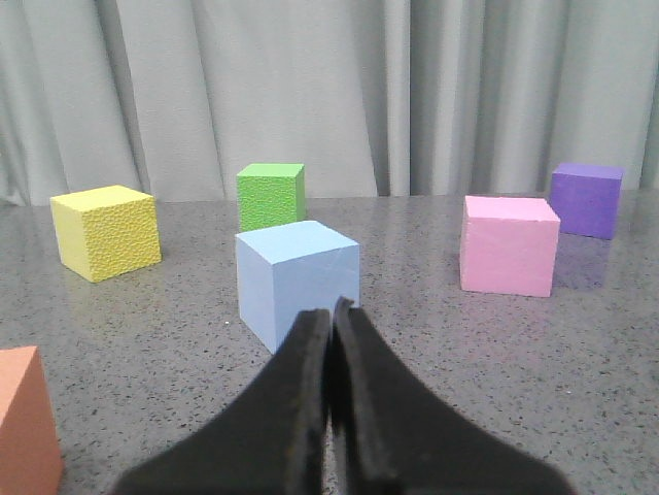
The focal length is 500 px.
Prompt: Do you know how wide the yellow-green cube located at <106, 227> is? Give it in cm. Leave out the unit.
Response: 8.2

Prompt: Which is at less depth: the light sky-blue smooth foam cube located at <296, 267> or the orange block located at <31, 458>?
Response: orange block

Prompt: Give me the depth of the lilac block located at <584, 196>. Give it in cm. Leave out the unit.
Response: 49.1

